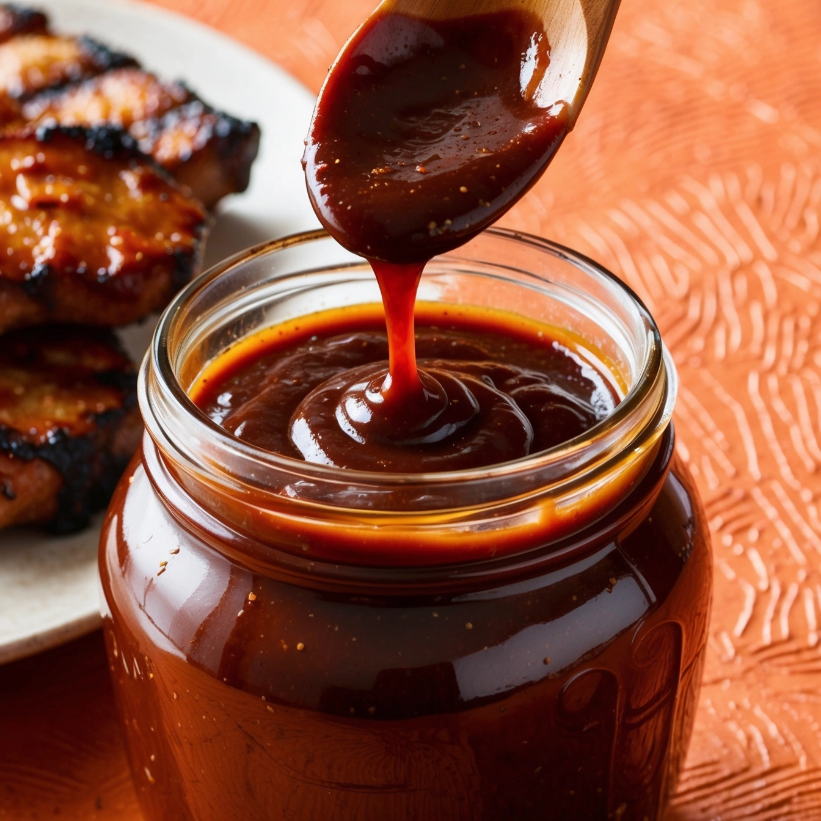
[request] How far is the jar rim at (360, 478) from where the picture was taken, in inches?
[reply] 10.0
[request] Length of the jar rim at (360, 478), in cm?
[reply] 8.0
